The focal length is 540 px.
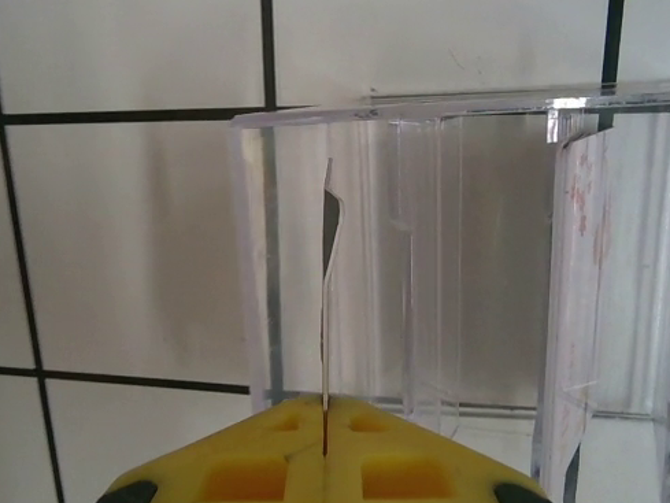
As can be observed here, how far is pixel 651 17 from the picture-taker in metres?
0.15

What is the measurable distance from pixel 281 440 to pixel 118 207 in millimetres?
139

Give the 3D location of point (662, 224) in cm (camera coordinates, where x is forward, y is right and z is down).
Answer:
(16.3, 9.7, -0.8)

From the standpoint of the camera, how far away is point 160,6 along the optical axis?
0.17 m

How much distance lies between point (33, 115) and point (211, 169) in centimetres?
6.8

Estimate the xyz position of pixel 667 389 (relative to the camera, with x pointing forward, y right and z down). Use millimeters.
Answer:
(178, 106, 44)

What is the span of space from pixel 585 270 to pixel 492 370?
59 mm

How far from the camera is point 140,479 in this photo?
65 millimetres

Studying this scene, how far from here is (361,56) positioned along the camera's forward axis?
16.3cm

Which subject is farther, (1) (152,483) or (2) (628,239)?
(2) (628,239)

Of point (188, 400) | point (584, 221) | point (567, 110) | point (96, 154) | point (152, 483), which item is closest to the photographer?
point (152, 483)

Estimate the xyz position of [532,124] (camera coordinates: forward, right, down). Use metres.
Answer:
(0.161, 0.058, -0.038)

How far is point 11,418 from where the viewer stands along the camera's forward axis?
0.22 metres

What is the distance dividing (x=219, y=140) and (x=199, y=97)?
15 millimetres

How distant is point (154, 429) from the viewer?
21.2 cm

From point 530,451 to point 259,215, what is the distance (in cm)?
12.2

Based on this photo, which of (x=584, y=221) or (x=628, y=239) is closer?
(x=584, y=221)

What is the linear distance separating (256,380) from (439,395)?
0.07 meters

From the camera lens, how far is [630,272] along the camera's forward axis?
0.17 m

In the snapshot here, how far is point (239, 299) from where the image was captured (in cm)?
19.1

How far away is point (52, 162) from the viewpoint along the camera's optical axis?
0.614 feet

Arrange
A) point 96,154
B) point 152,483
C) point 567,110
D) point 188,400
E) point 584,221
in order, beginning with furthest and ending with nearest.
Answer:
point 188,400 > point 96,154 > point 567,110 > point 584,221 > point 152,483

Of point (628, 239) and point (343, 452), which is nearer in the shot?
point (343, 452)
